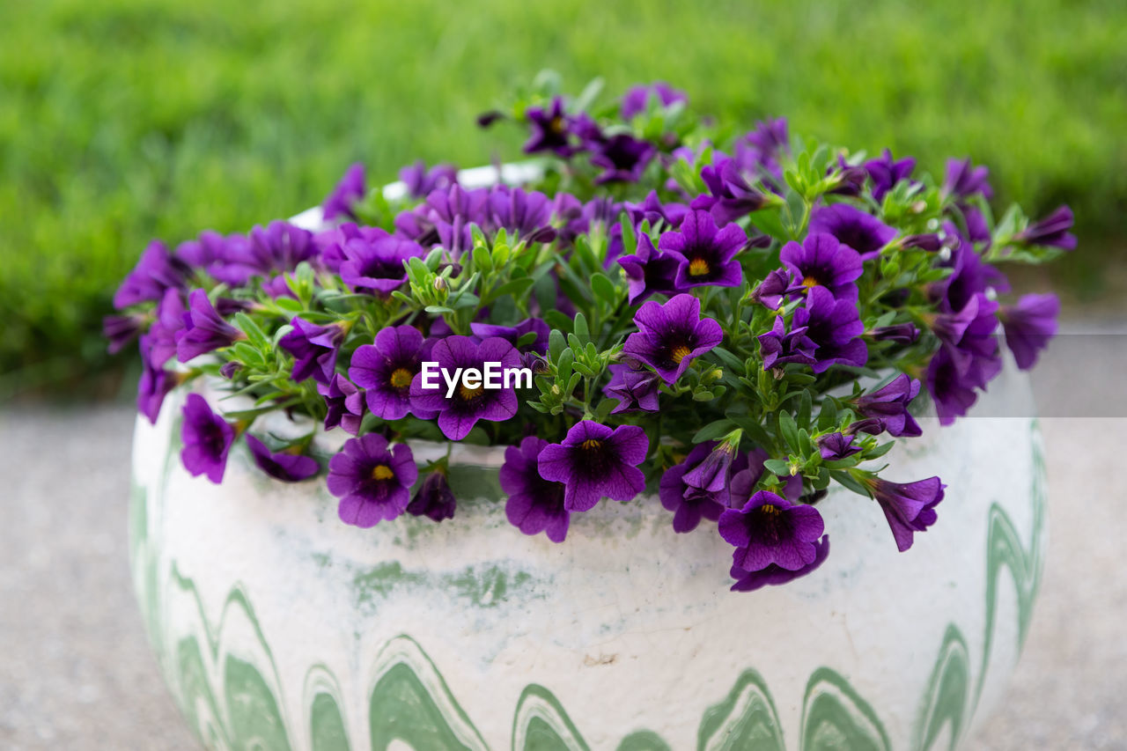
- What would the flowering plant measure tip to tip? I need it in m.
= 0.288
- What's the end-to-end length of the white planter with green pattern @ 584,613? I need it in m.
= 0.271
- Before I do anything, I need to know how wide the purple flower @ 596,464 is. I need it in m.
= 0.031
